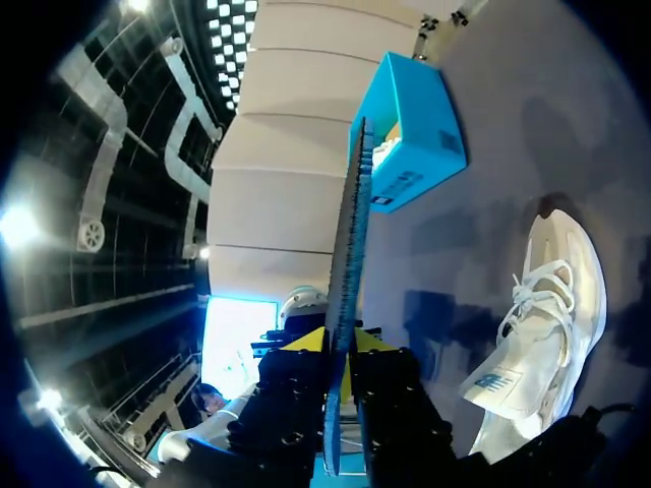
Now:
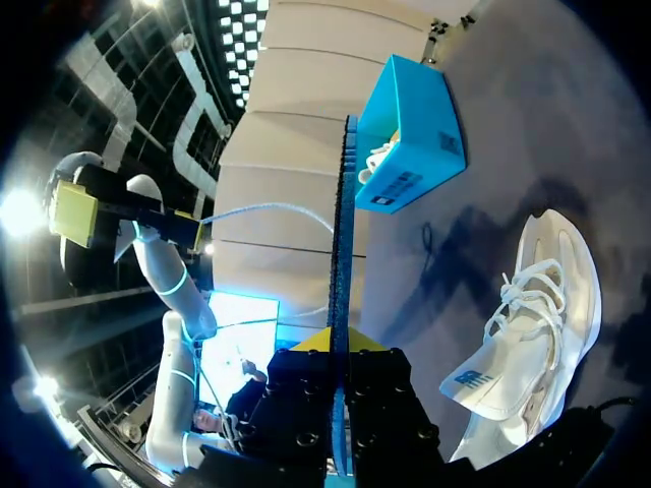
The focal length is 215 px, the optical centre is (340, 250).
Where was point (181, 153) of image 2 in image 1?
[173, 157]
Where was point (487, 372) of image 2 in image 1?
[506, 375]
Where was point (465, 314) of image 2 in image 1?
[471, 312]
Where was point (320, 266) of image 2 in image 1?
[319, 267]
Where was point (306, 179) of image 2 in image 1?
[300, 180]
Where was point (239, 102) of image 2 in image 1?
[229, 104]
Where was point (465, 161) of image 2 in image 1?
[466, 159]
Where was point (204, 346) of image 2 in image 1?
[204, 351]
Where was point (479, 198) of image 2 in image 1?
[482, 197]
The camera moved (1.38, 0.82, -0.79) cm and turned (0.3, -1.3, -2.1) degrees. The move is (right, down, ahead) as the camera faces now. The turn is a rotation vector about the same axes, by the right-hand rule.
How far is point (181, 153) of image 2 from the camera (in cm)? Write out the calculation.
Same point in image 1: (173, 157)
Lens distortion: too large to triangulate
Estimated depth ≈ 394.6 cm
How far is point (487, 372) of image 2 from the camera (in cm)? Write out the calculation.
Same point in image 1: (506, 375)
Lens distortion: too large to triangulate
Estimated depth ≈ 9.7 cm
